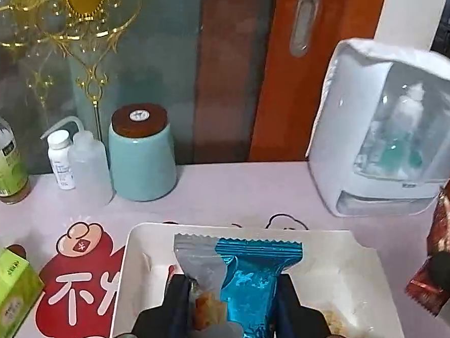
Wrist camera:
Input: How much distance lies between the white tray near (338, 274) and the teal canister near (141, 144), point to point (centimeters)? Roughly is fine. Digits only.
Output: 35
Input: How long is the teal canister, measured along its longest visible side (centimeters)? Roughly is fine. Digits only.
Output: 16
